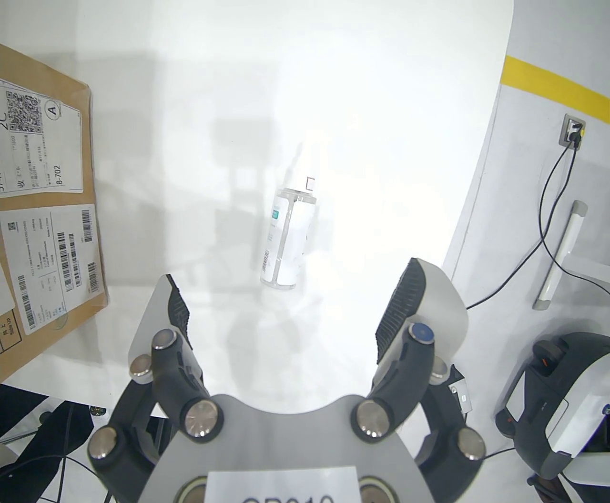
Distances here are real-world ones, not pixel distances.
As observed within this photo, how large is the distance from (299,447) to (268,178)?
0.224 meters

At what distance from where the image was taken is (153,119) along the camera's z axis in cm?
22.0

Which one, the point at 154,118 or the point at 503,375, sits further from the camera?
the point at 503,375

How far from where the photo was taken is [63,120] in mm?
185

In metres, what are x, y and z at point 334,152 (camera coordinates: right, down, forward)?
(0.035, -0.098, 0.237)

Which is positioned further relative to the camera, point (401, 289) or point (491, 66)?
point (491, 66)

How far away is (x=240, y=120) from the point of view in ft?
0.736

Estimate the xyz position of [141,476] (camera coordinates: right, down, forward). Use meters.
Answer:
(-0.042, 0.061, 0.057)

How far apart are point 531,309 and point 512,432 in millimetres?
678

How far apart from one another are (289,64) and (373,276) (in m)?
0.240

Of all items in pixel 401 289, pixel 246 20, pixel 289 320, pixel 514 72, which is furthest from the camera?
pixel 514 72

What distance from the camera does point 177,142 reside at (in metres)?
0.227

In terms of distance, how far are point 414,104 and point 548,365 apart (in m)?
1.507

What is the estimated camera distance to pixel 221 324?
28.4 cm

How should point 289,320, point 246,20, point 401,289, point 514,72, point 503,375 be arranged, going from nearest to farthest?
point 401,289 → point 246,20 → point 289,320 → point 514,72 → point 503,375

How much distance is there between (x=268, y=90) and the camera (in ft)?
0.716

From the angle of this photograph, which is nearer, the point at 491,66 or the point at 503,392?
the point at 491,66

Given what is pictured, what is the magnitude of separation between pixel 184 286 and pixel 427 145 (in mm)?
311

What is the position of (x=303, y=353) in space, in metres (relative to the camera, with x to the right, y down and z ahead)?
(0.004, 0.138, 0.303)

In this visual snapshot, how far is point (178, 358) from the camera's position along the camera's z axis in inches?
3.02

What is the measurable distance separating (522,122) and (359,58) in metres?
1.016

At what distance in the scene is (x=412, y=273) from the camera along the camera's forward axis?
96 mm

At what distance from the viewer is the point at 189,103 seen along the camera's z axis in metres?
0.218
